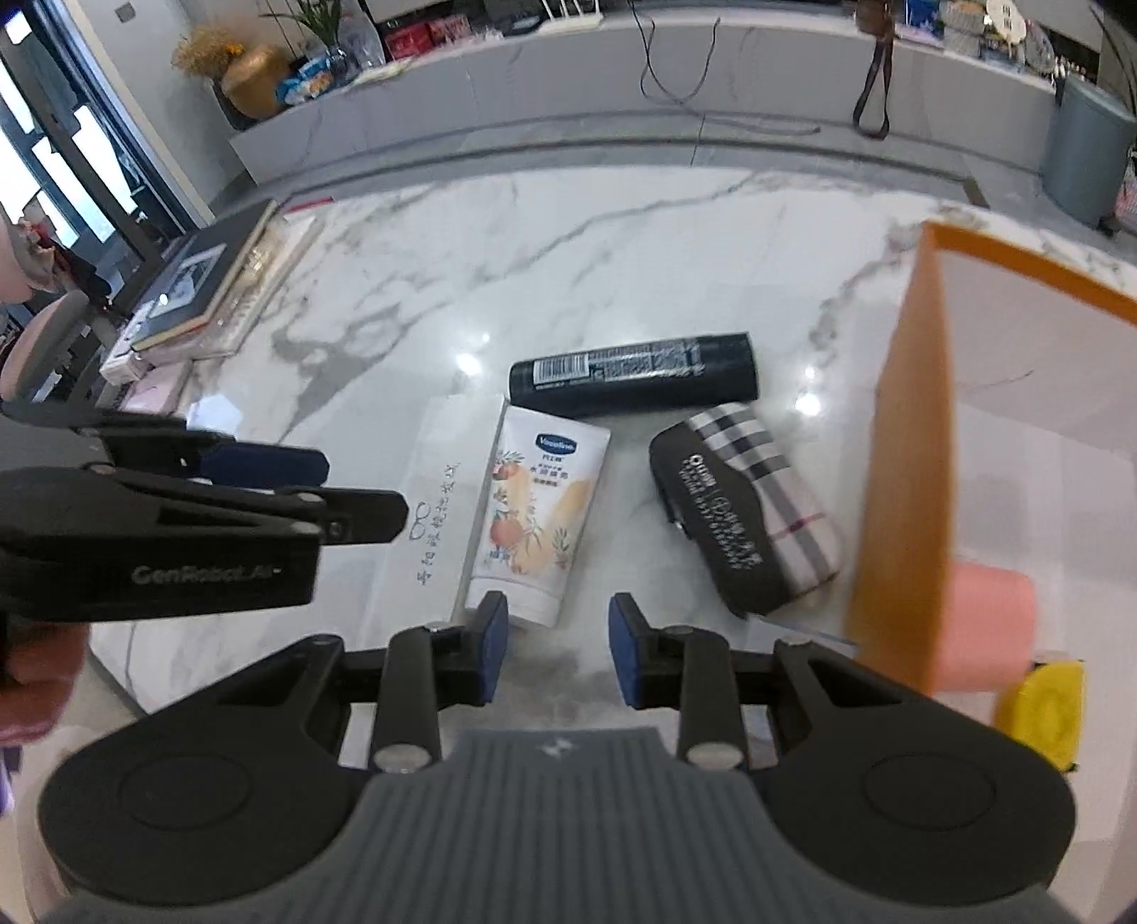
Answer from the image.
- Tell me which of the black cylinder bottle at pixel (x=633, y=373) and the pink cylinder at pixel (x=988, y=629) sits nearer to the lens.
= pink cylinder
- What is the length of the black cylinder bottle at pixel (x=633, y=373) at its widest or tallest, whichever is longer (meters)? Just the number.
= 0.133
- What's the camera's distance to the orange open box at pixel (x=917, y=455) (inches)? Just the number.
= 6.1
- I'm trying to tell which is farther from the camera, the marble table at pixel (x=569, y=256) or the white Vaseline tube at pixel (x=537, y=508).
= marble table
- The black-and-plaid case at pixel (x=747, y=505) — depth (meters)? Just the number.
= 0.232
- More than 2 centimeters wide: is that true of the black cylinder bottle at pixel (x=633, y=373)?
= Yes.
